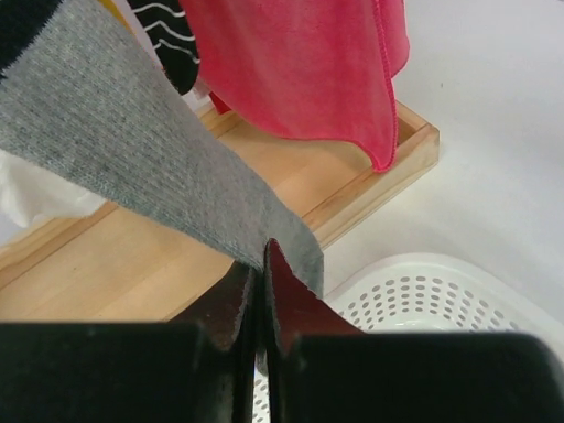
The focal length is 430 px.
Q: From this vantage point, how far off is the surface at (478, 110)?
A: 48.7 centimeters or so.
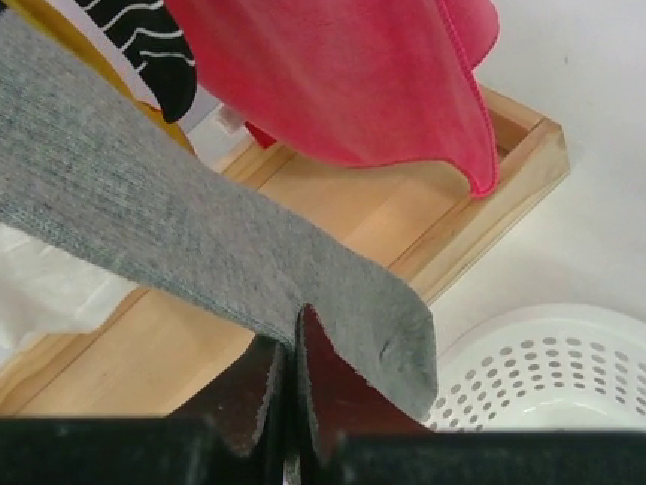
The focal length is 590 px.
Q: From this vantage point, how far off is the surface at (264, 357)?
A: 11.1 centimeters or so.
